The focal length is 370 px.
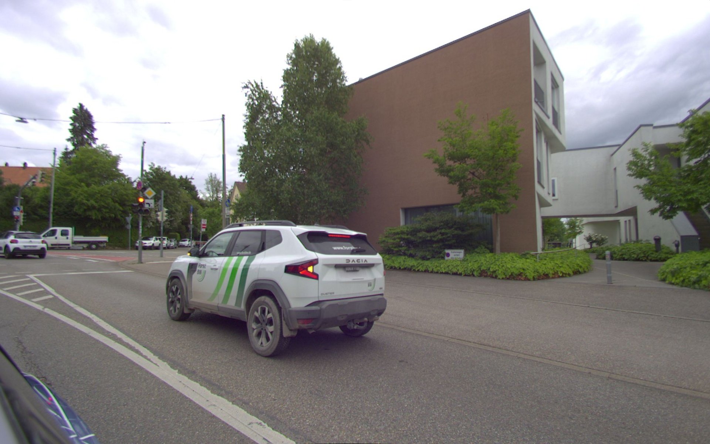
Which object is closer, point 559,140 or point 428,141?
point 428,141

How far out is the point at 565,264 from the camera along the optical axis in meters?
12.2

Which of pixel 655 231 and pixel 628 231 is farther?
pixel 628 231

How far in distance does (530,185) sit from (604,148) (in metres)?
16.5

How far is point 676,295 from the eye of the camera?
8.43 m

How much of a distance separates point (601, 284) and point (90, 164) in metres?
48.2

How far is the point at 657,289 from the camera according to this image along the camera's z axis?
9039 millimetres

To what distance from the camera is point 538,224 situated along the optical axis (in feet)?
46.7

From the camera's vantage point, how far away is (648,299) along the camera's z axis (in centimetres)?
828

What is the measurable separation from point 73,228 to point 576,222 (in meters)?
49.0

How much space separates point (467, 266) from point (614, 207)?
1931 cm

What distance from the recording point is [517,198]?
14.5 m

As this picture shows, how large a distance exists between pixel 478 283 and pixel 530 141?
6.65 meters

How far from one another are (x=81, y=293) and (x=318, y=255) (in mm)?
7847

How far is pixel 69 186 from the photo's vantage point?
39.6 meters

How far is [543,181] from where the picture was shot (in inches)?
657

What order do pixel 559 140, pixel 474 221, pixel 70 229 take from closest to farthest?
pixel 474 221
pixel 559 140
pixel 70 229

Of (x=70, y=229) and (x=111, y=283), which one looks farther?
(x=70, y=229)

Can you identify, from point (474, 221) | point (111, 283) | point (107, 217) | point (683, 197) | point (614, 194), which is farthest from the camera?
point (107, 217)

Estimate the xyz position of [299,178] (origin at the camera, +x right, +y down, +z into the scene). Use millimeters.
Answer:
(-2125, -1738, 15701)

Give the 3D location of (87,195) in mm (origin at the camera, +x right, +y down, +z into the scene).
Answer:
(-27496, -2561, 38664)

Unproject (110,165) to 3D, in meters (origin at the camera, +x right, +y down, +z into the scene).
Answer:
(-26.90, -6.05, 41.45)

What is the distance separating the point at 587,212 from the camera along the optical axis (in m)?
26.3
